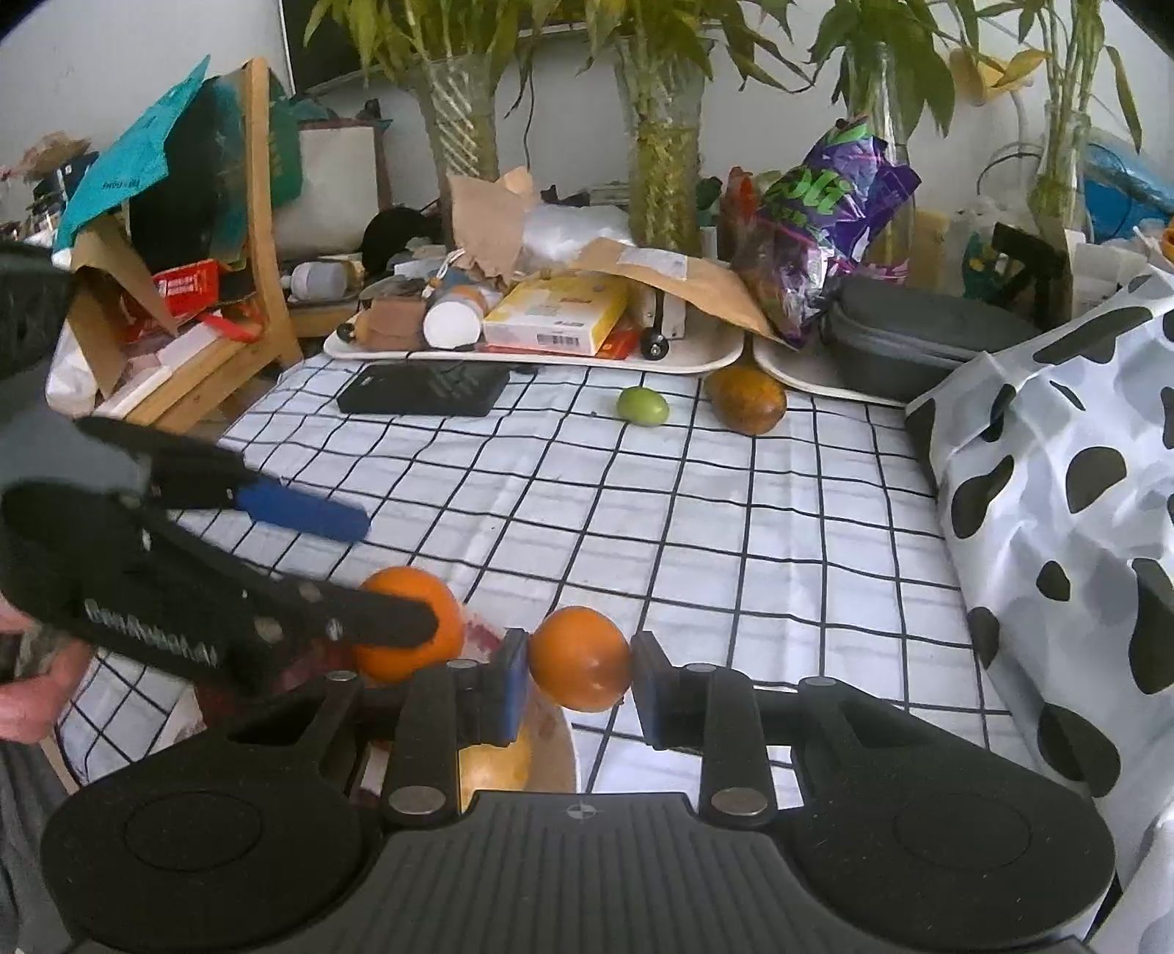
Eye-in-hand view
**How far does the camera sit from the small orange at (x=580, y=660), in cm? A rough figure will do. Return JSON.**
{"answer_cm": 13}

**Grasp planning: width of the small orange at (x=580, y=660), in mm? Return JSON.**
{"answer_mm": 27}

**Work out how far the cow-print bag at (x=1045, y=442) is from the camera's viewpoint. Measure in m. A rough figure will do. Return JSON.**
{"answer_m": 0.24}

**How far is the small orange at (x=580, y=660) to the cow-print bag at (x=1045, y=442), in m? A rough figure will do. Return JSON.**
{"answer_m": 0.31}

